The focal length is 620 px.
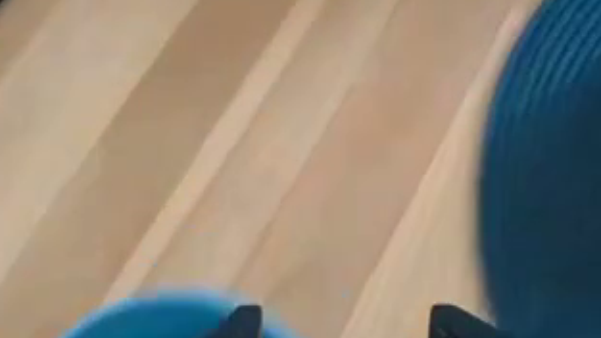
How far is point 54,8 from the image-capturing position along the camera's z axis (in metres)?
0.33

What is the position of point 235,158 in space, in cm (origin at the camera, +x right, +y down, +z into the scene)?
(-2.9, -0.4, 27.5)

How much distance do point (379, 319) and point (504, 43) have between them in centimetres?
13.7

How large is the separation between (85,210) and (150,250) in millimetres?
38

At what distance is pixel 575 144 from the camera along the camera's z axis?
0.837 feet

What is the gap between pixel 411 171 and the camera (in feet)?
0.86

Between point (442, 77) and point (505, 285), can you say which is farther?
point (442, 77)

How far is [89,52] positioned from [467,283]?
21.0 centimetres

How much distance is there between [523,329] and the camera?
0.23 metres

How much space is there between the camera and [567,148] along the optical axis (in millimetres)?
255

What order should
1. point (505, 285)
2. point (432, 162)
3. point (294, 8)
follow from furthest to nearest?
point (294, 8), point (432, 162), point (505, 285)

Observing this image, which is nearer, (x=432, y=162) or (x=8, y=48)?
(x=432, y=162)

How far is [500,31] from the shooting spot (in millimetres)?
286

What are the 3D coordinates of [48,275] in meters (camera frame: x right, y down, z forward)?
(-0.108, 0.046, 0.261)

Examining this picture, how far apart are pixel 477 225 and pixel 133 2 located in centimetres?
20.2

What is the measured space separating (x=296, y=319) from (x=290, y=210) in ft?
0.15

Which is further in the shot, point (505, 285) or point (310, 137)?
point (310, 137)

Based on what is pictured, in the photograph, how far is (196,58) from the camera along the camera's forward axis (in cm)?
30.1

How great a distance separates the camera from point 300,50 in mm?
295

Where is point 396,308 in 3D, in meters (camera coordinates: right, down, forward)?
(0.037, 0.054, 0.238)

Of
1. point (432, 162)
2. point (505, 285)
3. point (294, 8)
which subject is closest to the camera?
point (505, 285)

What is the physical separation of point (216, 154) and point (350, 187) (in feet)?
0.20

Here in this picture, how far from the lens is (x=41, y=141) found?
29.1 cm
